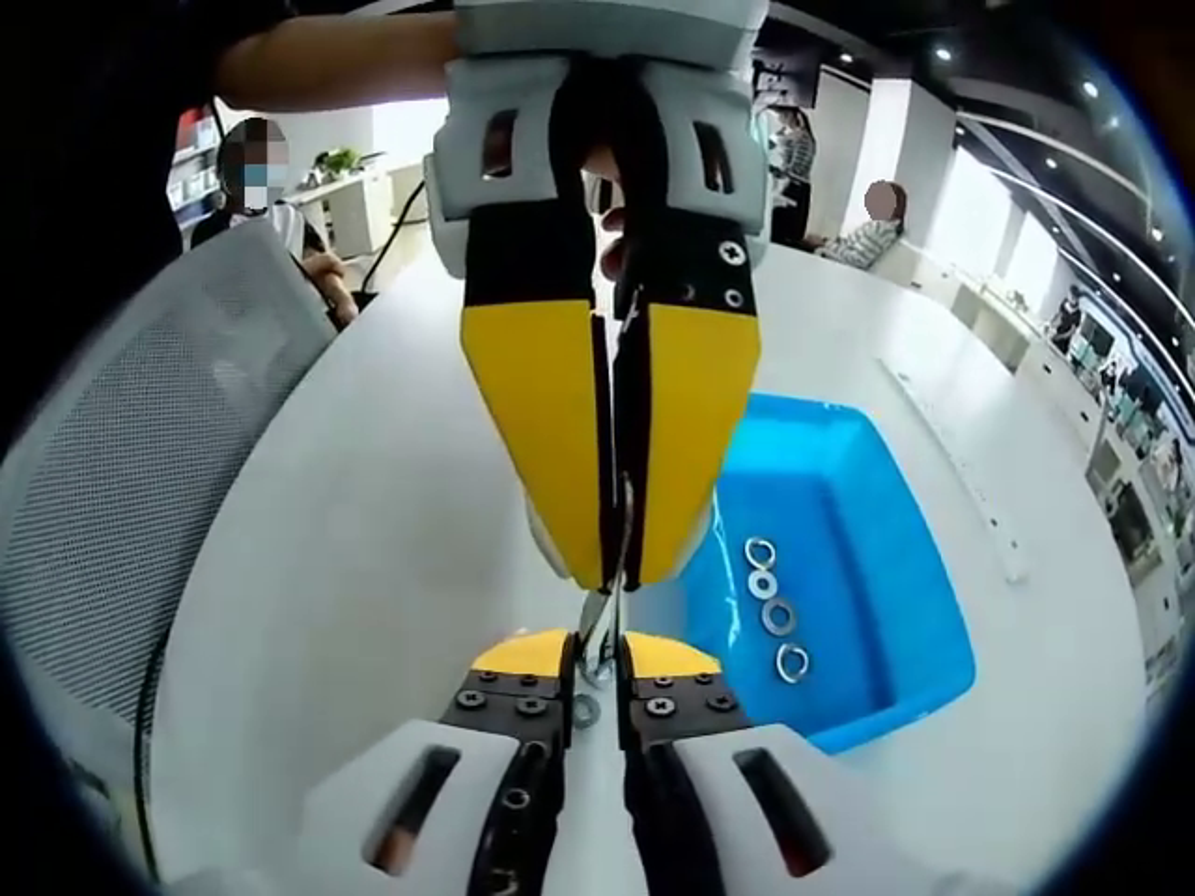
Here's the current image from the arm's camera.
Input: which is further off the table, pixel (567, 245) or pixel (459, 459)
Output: Pixel (567, 245)
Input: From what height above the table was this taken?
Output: About 16.4 centimeters
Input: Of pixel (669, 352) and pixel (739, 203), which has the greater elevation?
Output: Pixel (739, 203)
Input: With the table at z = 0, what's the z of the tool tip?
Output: About 3.1 centimeters
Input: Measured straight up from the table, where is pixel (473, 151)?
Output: About 16.1 centimeters
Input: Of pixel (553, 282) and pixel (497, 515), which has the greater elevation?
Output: Pixel (553, 282)
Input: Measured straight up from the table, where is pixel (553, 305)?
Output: About 13.7 centimeters
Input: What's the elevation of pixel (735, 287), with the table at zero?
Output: About 14.1 centimeters
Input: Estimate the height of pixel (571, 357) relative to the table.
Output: About 13.1 centimeters
